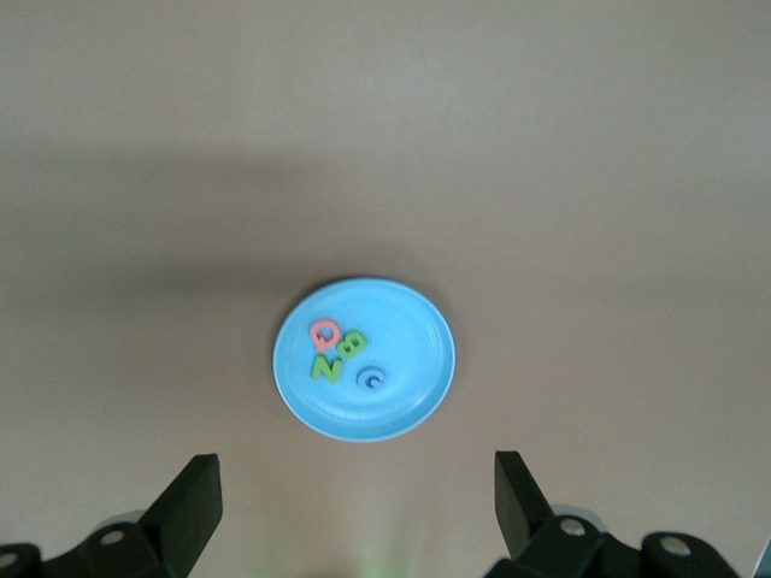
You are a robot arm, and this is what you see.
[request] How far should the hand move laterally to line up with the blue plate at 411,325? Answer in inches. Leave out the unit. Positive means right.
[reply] 1.6
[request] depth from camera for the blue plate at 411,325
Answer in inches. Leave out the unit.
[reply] 20.3
